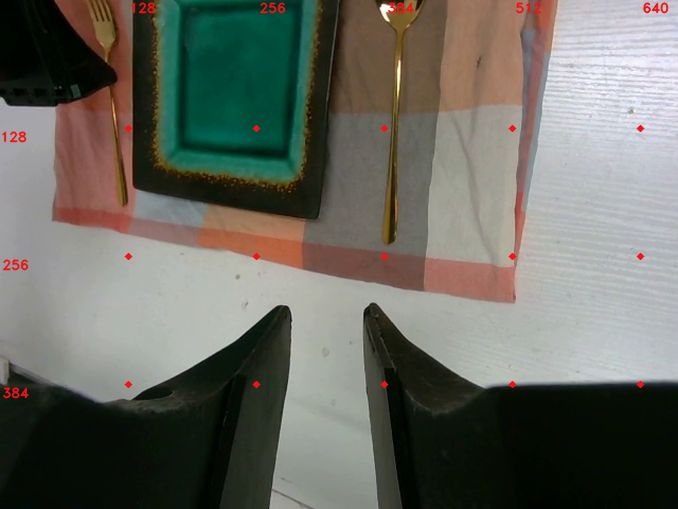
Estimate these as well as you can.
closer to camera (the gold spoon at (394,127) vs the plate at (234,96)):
The gold spoon
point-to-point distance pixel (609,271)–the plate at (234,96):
0.31 meters
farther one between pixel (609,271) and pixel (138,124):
Pixel (138,124)
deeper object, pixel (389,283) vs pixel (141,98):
Pixel (141,98)
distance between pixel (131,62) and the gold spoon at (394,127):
0.27 meters
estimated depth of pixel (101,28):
0.40 meters
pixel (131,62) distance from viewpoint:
0.39 meters
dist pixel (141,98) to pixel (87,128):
0.09 meters
